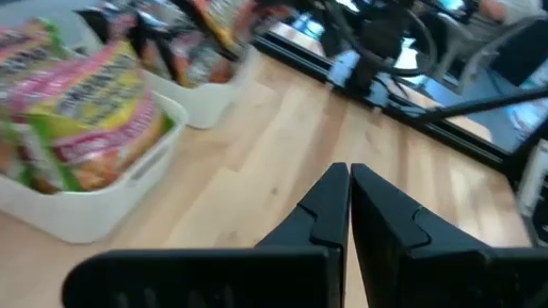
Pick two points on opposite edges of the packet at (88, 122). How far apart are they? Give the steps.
Physical span ~ 10.5 cm
Opposite edges: (27, 150), (151, 94)
Span in the image = sqrt((151 - 27)**2 + (150 - 94)**2) = 136 px
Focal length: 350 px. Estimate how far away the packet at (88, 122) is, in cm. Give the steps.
Distance from the camera = focal length * physical span / span in the image = 350 * 10.5 / 136 = 27.0 cm
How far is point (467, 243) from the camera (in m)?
0.060
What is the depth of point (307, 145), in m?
0.535
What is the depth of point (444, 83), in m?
2.672
